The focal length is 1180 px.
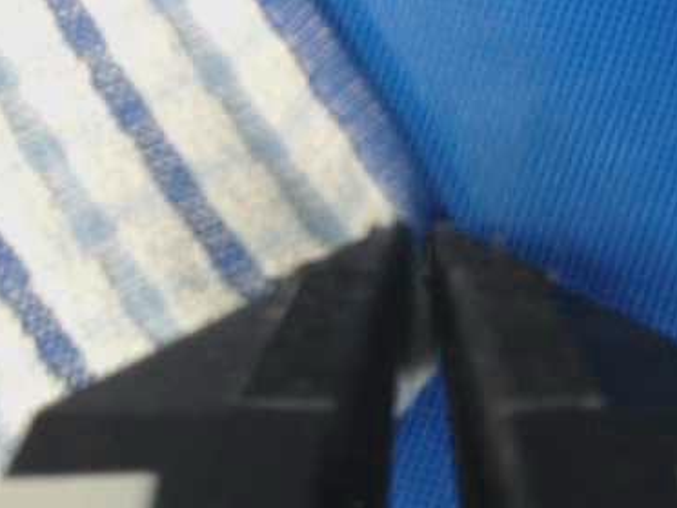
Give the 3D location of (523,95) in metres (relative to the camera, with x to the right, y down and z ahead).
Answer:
(0.023, -0.020, 0.145)

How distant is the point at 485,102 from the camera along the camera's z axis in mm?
148

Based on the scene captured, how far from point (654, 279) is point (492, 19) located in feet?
0.143

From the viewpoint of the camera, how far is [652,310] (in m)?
0.163

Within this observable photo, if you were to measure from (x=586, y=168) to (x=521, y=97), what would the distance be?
13 millimetres

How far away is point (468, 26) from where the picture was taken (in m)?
0.145

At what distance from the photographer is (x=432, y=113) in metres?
0.164

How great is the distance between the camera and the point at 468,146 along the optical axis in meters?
0.163

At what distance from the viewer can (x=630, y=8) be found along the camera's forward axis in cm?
14.4

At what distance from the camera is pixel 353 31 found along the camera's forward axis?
16.4 centimetres

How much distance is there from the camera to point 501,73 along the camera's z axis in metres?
0.145

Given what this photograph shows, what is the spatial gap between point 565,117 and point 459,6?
0.75 inches

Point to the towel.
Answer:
(46, 130)

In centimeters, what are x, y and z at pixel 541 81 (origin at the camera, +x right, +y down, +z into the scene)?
(2.5, -2.1, 14.5)
